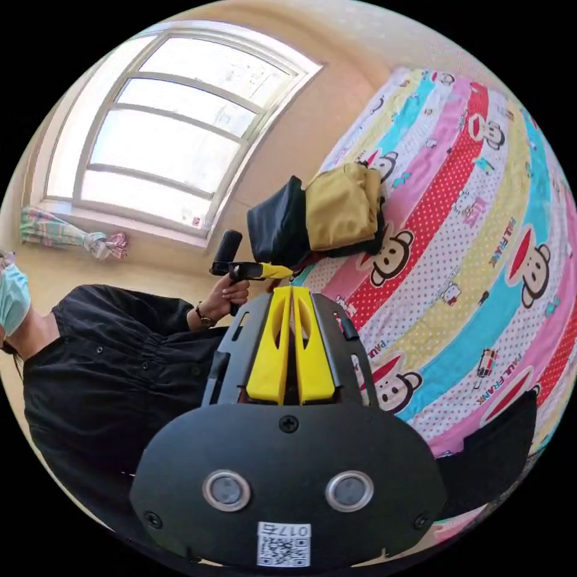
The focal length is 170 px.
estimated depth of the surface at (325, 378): 6.4 cm
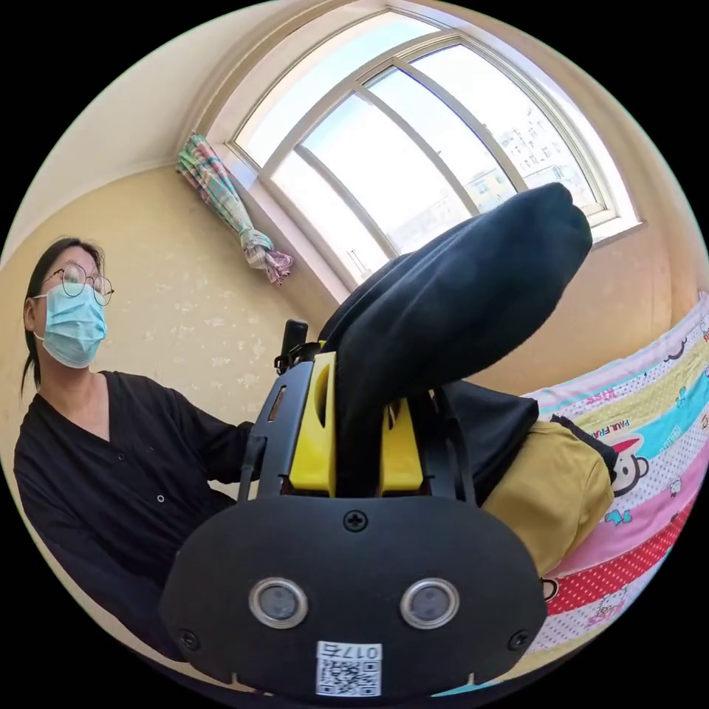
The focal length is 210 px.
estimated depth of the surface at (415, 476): 6.1 cm
